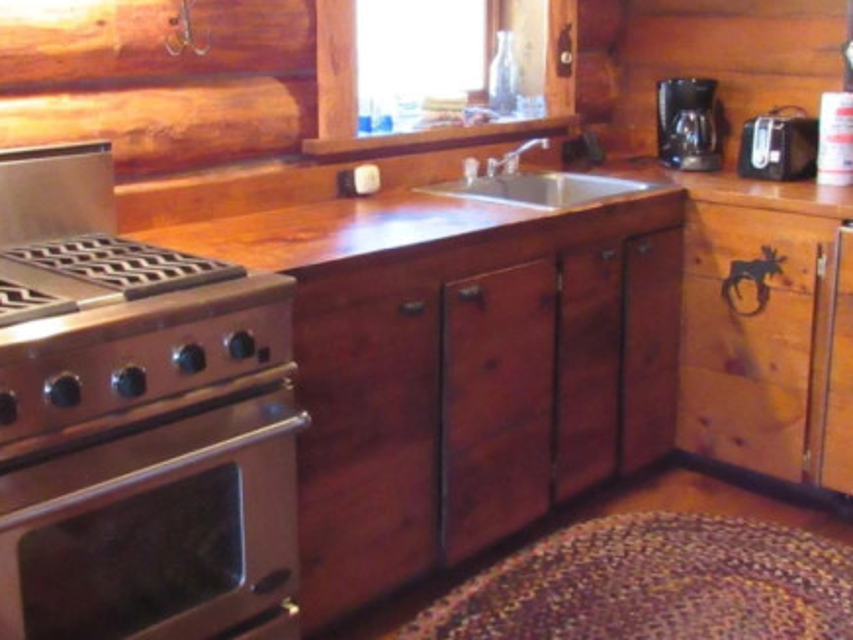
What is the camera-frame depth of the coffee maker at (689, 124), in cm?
350.8
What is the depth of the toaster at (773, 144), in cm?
321.1
